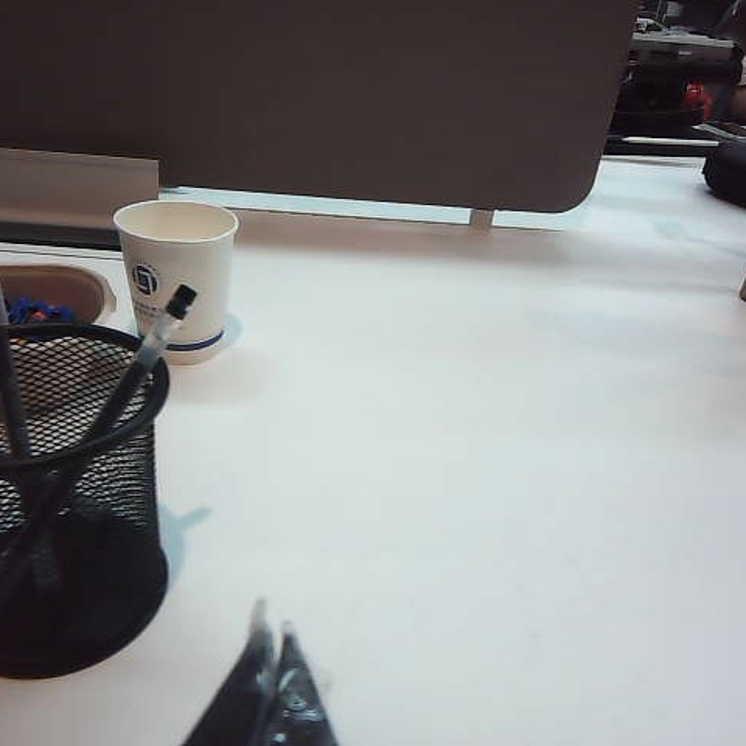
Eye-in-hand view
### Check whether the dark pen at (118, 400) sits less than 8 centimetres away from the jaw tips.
No

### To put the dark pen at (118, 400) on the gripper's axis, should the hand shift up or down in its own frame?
Down

